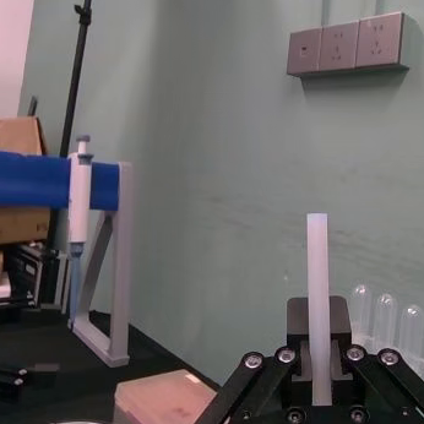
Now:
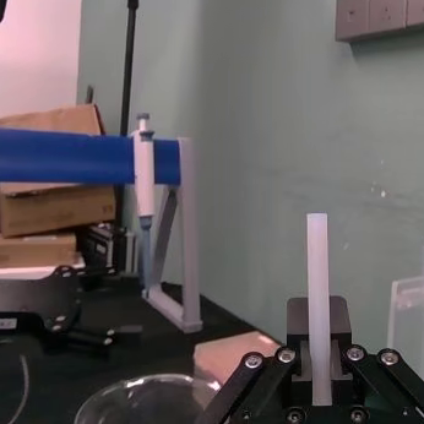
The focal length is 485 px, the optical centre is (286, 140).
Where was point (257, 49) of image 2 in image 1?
[210, 76]
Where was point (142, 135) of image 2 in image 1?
[81, 158]
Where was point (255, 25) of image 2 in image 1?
[209, 51]
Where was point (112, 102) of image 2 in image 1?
[55, 117]
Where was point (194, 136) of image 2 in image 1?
[136, 160]
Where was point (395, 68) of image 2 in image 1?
[342, 106]
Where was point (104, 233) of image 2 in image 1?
[35, 253]
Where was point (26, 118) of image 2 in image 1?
out of view
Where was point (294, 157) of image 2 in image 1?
[239, 187]
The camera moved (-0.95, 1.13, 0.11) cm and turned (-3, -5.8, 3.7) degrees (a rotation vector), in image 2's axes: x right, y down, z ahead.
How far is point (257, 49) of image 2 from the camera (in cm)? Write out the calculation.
Match in image 1: (210, 76)
Lens distortion: small
Without the rotation = (210, 76) rotated by (3, 5.8, -3.7) degrees = (254, 54)
Disparity in y = 54 − 49 = 5 px, too small to triangulate
Depth by eye ≈ 121.9 cm
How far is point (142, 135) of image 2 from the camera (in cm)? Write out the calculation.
Match in image 1: (81, 158)
Lens distortion: small
Without the rotation = (81, 158) rotated by (3, 5.8, -3.7) degrees = (138, 144)
Disparity in y = 144 − 135 = 9 px, too small to triangulate
Depth by eye ≈ 67.0 cm
